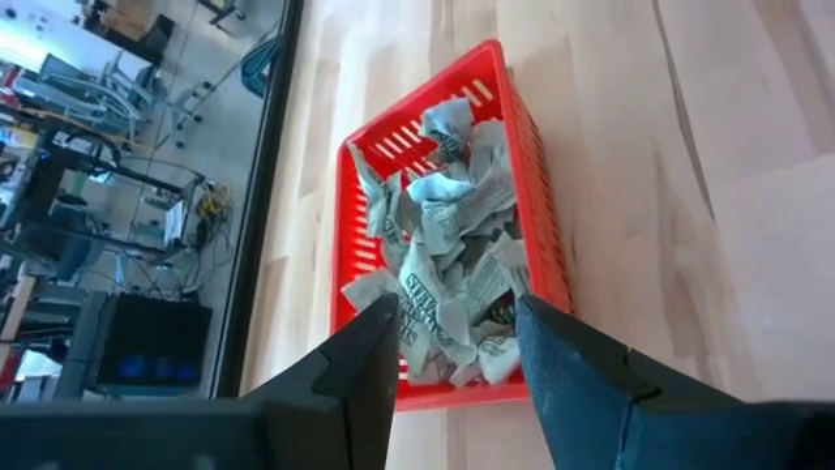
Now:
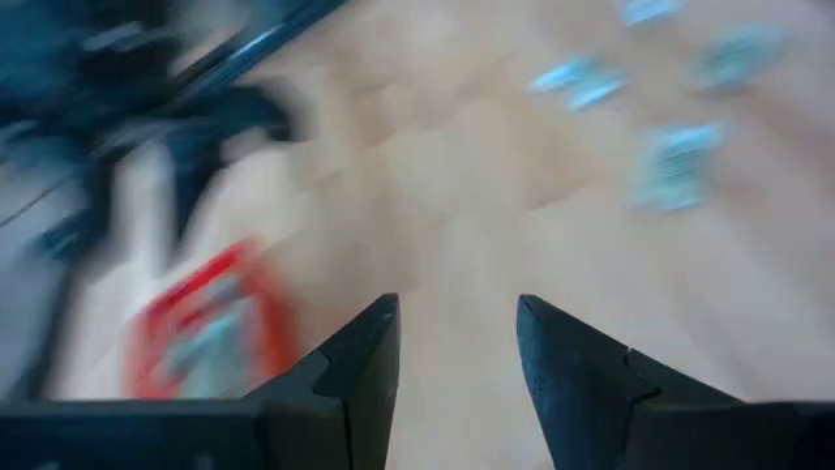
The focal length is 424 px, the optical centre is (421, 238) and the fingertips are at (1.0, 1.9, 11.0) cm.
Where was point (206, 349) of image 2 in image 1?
[423, 221]
